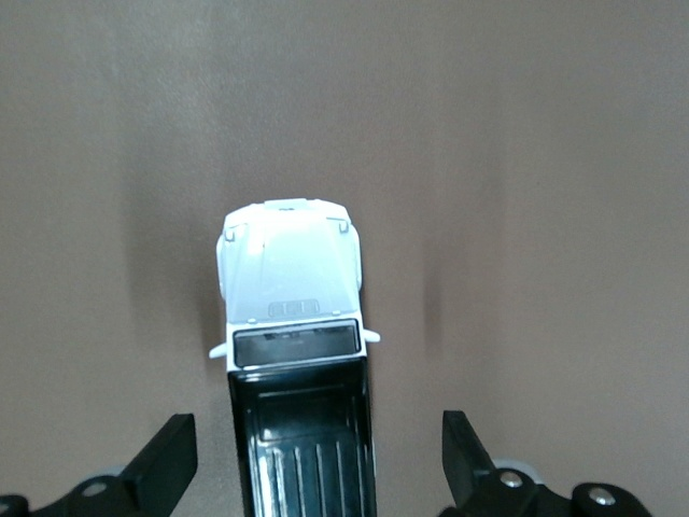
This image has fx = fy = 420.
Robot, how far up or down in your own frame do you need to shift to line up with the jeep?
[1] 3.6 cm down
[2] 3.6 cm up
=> 2
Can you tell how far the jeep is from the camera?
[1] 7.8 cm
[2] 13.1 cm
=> 2
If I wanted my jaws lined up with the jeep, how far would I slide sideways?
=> 0.7 cm to the left
